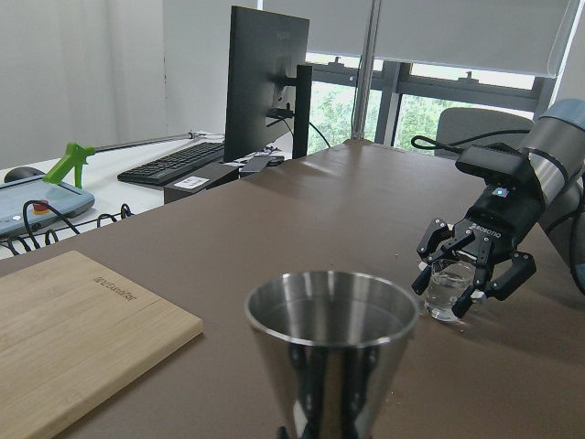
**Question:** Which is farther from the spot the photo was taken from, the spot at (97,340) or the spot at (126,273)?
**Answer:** The spot at (126,273), it's more distant.

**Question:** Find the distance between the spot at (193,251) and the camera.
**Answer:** Looks like 63 cm.

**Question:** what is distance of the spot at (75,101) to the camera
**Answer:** The camera is 251 cm from the spot at (75,101).

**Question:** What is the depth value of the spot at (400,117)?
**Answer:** Roughly 281 cm.

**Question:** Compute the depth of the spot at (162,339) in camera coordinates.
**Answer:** Around 42 cm.

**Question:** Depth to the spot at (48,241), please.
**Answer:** It's about 68 cm away.

